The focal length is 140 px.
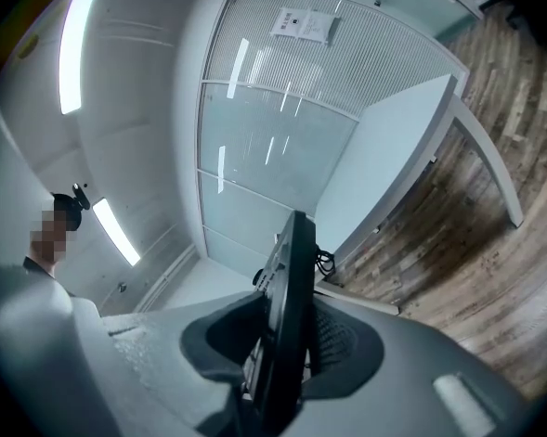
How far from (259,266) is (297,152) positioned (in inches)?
86.20

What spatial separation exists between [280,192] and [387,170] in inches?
50.97

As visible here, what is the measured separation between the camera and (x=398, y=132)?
30.6 centimetres

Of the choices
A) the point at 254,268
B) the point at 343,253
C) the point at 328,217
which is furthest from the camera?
the point at 254,268

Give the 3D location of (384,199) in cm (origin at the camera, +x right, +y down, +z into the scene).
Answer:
(30.4, -5.6, 31.8)

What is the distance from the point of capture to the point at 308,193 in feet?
4.825

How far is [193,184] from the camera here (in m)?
2.002

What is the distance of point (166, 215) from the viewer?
2856 millimetres

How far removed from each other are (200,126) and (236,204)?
110.6 cm

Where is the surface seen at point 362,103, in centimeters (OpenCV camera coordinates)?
(69.8, -93.6, 81.9)

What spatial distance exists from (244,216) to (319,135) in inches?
55.56

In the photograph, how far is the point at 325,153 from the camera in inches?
46.31

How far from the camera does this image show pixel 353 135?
3.201ft

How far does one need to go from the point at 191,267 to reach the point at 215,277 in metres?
0.706

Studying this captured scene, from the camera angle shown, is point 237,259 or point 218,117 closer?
point 218,117

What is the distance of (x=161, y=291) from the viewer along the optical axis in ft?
8.262

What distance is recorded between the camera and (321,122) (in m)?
1.034

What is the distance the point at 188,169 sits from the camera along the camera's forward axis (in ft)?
6.135

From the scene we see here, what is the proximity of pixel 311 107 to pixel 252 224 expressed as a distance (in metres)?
1.603

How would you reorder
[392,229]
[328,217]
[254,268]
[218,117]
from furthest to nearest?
1. [254,268]
2. [218,117]
3. [392,229]
4. [328,217]

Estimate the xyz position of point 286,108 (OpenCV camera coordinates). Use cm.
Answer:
(10.3, -98.2, 106.2)

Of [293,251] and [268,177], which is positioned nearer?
[293,251]

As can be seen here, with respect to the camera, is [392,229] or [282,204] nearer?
[392,229]
